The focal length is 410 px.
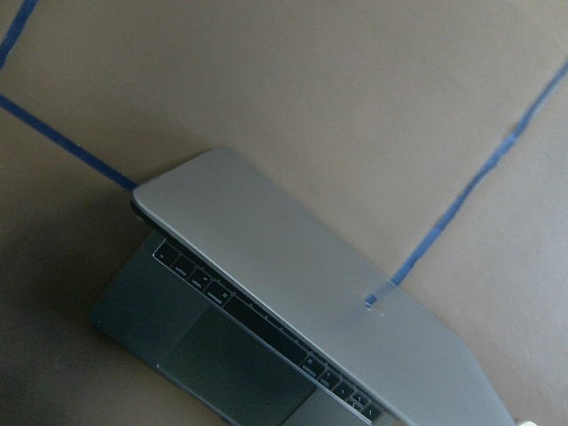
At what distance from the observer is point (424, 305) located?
0.40 meters

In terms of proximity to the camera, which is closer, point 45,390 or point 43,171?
point 43,171

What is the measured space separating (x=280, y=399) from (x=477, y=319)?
0.21 m

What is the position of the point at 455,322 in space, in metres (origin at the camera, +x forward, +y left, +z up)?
(0.405, -0.168, -0.105)

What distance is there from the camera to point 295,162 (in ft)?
1.22

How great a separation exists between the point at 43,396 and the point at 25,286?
0.12 meters

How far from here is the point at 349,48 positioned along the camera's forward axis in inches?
13.81

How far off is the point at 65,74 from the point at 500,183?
0.40m

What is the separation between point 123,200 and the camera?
1.244ft

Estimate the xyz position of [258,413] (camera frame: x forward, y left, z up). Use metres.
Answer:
(0.411, 0.026, -0.197)

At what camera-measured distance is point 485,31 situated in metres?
0.35

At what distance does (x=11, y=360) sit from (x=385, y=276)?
0.38 meters

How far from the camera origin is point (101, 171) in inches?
14.69

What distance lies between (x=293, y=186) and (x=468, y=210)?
16.3cm

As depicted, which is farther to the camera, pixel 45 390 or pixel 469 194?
pixel 45 390

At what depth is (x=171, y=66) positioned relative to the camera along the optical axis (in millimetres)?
354

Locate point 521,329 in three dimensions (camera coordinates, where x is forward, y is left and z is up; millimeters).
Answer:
(407, -234, -113)

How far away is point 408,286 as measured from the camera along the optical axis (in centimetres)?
39.7

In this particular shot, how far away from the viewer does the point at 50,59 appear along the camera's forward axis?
0.35 metres

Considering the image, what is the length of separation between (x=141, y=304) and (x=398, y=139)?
0.930ft

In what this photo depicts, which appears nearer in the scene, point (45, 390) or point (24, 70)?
point (24, 70)
